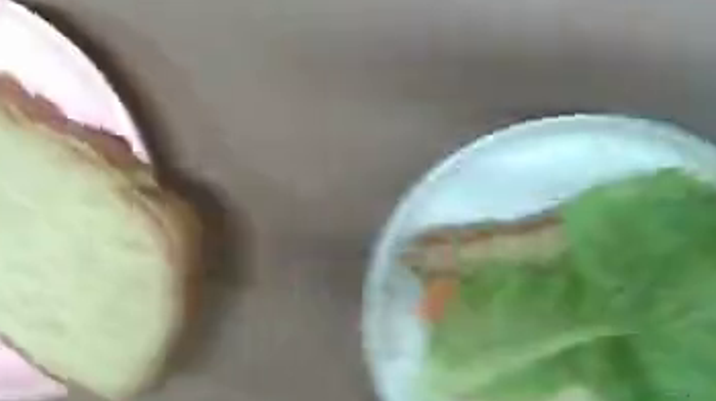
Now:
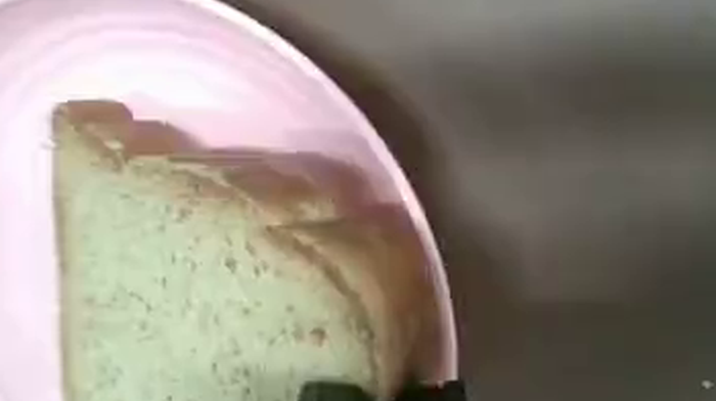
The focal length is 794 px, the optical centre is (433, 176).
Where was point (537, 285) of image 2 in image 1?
[219, 253]
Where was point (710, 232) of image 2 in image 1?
[318, 252]
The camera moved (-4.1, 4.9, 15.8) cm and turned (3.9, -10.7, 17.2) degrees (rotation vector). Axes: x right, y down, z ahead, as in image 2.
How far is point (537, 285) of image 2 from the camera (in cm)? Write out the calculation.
Match in image 1: (219, 253)
Lens distortion: small
With the camera's turn undone = (219, 253) rotated by (-3.9, 10.7, -17.2) degrees = (408, 342)
Shift in x = 408 − 537 = -129 px
Pixels from centre = 408 − 433 = -25 px
Depth = (focal length × move right − pixels from centre × move ahead) / shift = (794 × (-4.1) − (-25) × 15.8) / (-129) = (-3255.4 − (-395)) / (-129) = -2860.4 / (-129) = 22.2 cm
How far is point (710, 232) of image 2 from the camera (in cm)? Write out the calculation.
Match in image 1: (318, 252)
Lens distortion: small
With the camera's turn undone = (318, 252) rotated by (-3.9, 10.7, -17.2) degrees = (500, 314)
Shift in x = 500 − 710 = -210 px
Pixels from centre = 500 − 433 = 67 px
Depth = (focal length × move right − pixels from centre × move ahead) / shift = (794 × (-4.1) − 67 × 15.8) / (-210) = (-3255.4 − 1058.6) / (-210) = -4314 / (-210) = 20.5 cm
